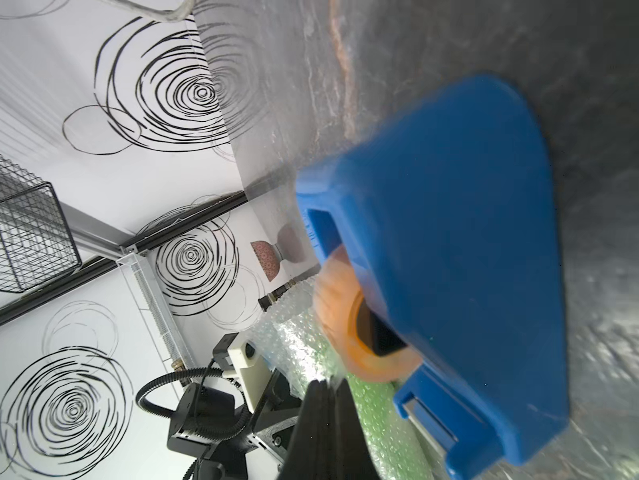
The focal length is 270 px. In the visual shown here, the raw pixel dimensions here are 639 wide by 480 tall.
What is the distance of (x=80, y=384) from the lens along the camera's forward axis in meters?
0.77

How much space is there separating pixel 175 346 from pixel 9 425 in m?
0.46

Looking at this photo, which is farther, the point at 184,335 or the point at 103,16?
the point at 184,335

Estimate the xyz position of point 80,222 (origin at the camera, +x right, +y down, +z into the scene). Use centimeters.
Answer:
(-57.5, -4.0, 66.3)

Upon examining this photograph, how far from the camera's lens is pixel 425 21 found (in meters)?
0.08

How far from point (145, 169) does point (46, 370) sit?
24.53 inches

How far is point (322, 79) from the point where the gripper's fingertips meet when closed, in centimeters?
13.6

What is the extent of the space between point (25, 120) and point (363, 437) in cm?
61.5

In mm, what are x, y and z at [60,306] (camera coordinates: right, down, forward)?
(-759, 182, 808)

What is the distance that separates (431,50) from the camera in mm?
78

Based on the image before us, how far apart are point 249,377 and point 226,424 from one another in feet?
0.30

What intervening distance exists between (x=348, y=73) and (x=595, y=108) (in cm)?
9.1

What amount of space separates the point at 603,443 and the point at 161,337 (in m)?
0.91

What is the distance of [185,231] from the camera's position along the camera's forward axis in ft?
2.95

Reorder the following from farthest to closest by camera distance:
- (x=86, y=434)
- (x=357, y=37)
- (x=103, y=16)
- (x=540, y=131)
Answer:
(x=86, y=434) > (x=103, y=16) > (x=357, y=37) > (x=540, y=131)

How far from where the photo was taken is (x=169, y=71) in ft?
1.53

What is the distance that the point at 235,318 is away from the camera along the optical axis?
0.87 meters

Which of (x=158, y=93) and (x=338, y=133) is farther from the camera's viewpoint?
(x=158, y=93)

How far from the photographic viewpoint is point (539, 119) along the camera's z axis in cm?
6.1

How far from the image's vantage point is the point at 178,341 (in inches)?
30.60

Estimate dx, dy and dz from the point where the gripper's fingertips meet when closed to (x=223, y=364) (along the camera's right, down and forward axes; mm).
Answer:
(-118, 88, 229)

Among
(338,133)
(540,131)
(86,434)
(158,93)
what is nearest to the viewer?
(540,131)

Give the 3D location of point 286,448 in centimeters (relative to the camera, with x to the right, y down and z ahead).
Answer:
(-3.5, 20.6, 28.6)

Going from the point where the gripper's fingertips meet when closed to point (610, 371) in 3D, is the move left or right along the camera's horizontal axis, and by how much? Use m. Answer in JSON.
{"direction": "right", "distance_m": 0.078}

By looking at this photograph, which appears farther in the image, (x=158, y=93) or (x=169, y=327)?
(x=169, y=327)

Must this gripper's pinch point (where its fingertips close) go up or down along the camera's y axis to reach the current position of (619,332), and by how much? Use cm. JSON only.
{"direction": "up", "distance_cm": 2.8}

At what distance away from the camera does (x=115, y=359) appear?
0.79 metres
